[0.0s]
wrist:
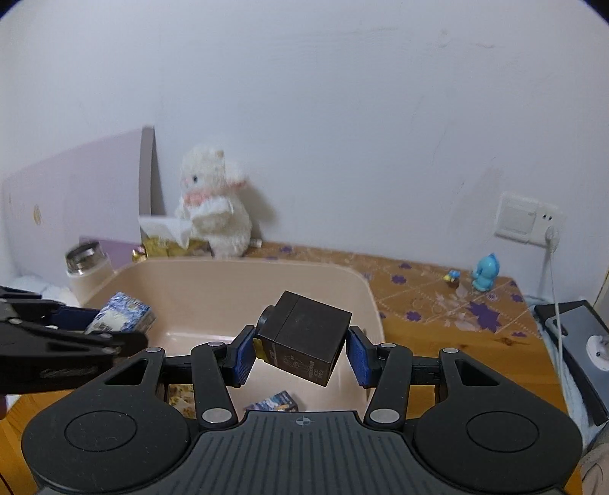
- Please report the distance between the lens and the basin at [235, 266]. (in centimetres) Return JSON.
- {"estimate_cm": 31.0}
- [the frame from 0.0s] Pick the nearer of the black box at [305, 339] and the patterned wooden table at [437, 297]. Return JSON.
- {"estimate": "black box"}
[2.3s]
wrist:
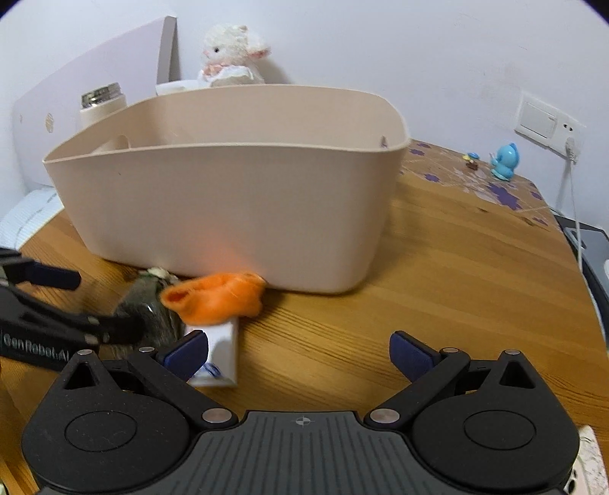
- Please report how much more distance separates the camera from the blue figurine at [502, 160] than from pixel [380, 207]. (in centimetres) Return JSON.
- {"estimate_cm": 22.7}
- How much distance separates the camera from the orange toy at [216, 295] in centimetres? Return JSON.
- {"estimate_cm": 16.3}
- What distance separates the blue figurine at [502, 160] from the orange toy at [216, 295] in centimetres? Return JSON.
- {"estimate_cm": 48.7}
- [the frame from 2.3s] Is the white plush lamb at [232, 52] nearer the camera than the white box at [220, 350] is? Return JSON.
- {"estimate": false}
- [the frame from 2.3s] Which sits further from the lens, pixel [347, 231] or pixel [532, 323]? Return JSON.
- {"estimate": "pixel [532, 323]"}
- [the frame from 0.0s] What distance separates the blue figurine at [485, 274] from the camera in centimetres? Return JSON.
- {"estimate_cm": 42.7}
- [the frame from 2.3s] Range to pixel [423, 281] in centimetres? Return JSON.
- {"estimate_cm": 22.0}
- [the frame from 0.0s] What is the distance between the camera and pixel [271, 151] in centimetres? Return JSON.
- {"estimate_cm": 51.7}
